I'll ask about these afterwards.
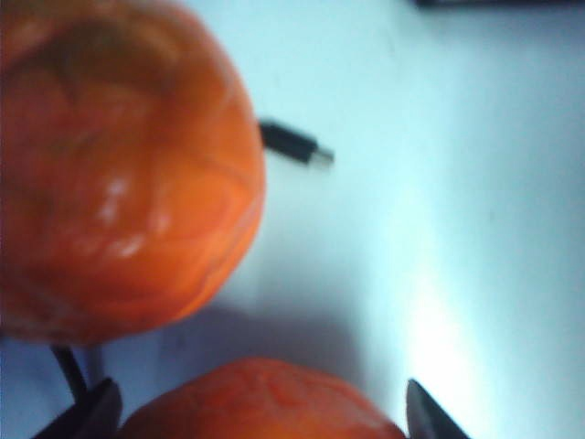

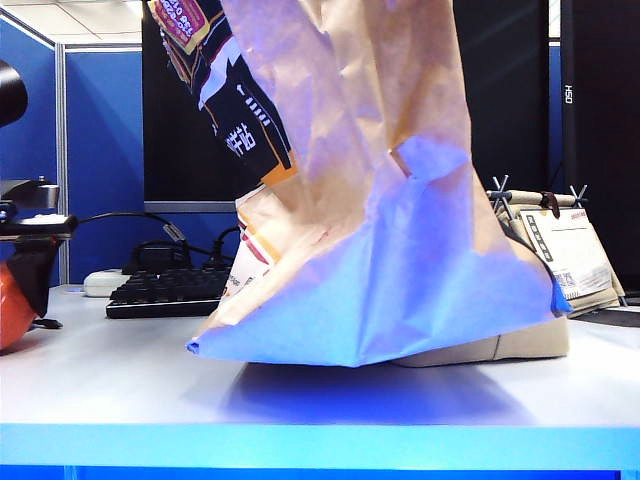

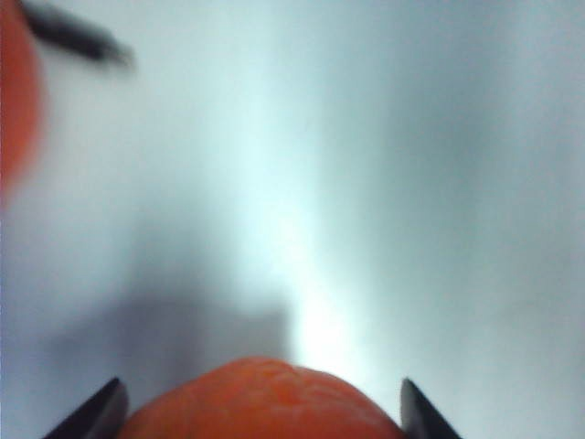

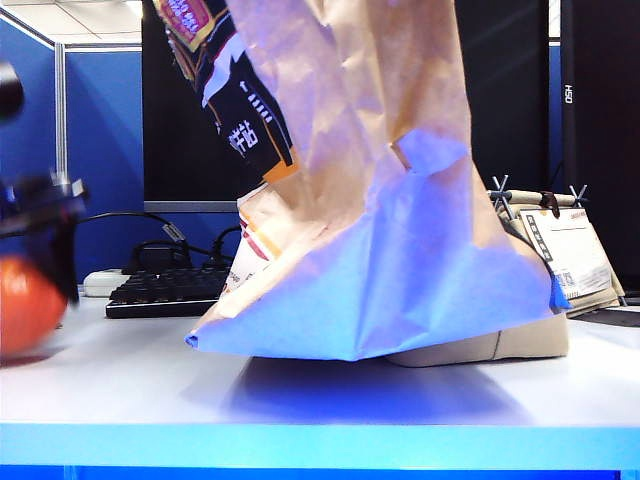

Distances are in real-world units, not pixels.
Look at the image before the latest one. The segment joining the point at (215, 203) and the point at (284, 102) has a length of 4.1 cm.
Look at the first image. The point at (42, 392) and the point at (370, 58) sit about 14.7 cm from each other.
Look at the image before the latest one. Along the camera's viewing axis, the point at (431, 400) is 16.3 cm out.
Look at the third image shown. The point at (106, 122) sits 12.7 cm from the camera.
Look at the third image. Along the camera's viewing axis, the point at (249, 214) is 14.0 cm out.
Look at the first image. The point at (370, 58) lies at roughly 13.5 cm from the camera.
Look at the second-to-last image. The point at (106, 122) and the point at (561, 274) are 18.4 cm apart.
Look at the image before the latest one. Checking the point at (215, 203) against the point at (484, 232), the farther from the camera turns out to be the point at (484, 232).
